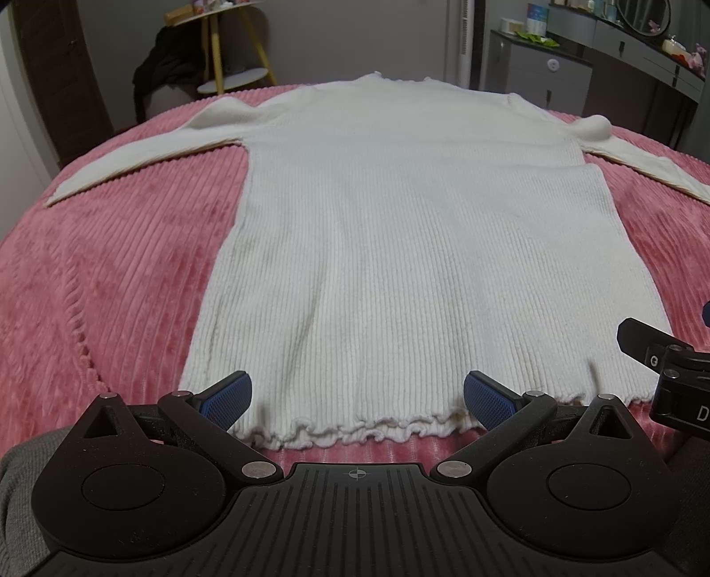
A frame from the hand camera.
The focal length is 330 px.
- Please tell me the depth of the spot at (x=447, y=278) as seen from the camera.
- 22.0 cm
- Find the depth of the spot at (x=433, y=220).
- 25.4 cm
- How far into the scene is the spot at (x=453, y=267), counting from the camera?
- 22.5 cm
